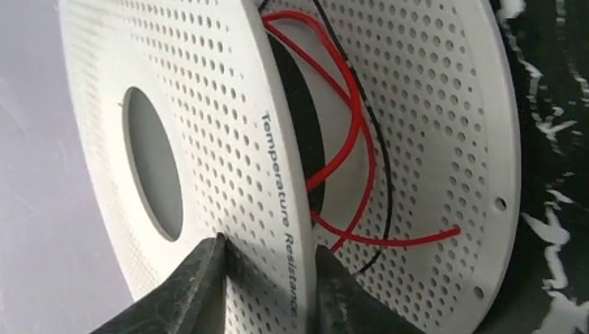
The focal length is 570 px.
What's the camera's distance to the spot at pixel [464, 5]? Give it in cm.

14.8 cm from the camera.

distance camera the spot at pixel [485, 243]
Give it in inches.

Around 6.3 in.

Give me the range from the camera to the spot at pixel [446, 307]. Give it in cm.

Its depth is about 18.2 cm.

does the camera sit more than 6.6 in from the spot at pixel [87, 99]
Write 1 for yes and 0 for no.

1

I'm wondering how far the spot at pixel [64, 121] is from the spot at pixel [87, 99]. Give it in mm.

I get 261 mm.

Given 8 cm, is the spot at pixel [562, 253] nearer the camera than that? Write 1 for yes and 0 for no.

0

